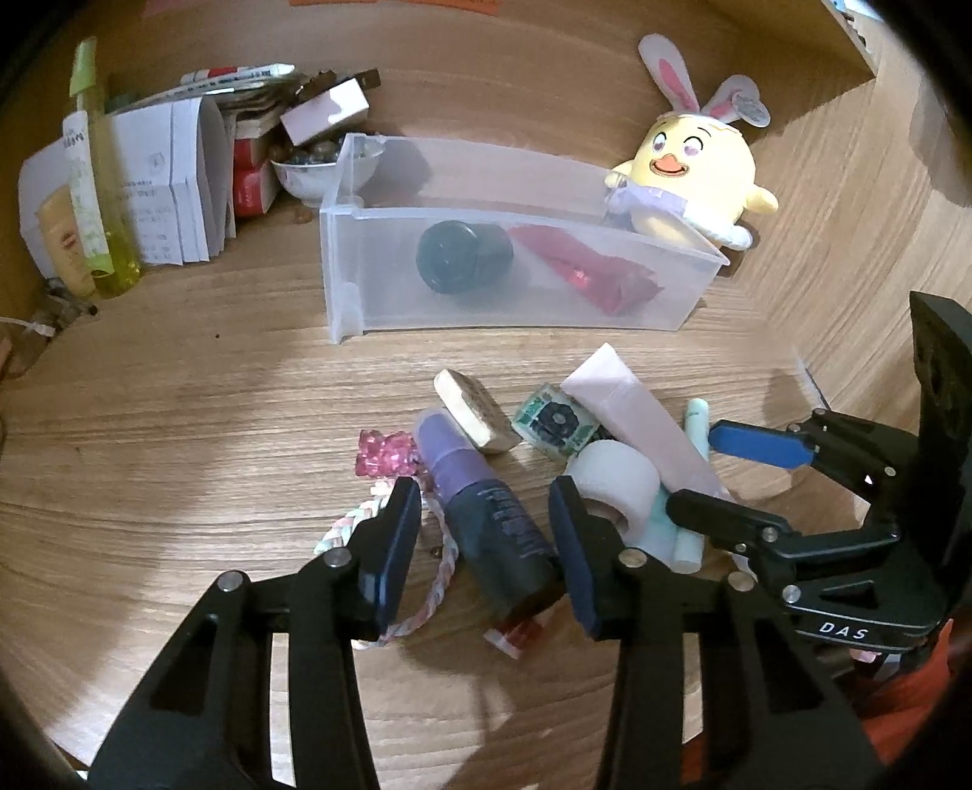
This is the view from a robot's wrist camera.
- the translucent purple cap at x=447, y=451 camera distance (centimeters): 13.6
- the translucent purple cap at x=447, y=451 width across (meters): 0.019
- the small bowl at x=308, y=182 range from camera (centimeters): 24.8
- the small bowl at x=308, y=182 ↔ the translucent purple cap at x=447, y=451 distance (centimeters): 26.1
